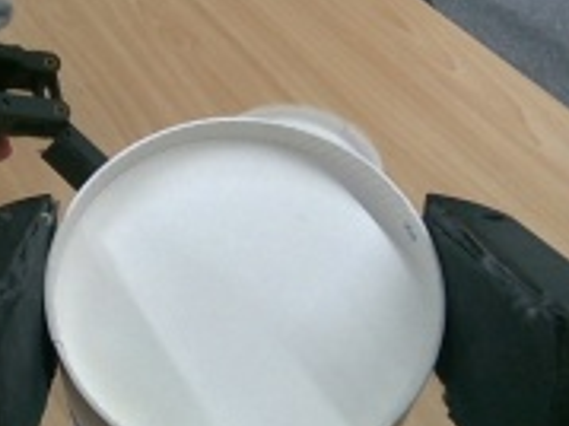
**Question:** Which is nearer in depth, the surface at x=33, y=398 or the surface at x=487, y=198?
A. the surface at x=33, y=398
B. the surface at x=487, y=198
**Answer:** A.

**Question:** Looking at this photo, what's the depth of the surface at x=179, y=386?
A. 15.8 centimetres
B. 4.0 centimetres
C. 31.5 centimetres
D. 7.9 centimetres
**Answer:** D.

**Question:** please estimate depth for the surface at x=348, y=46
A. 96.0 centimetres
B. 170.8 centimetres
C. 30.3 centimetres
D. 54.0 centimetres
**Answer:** D.

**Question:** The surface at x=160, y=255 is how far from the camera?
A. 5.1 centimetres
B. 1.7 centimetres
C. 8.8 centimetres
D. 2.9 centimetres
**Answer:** C.

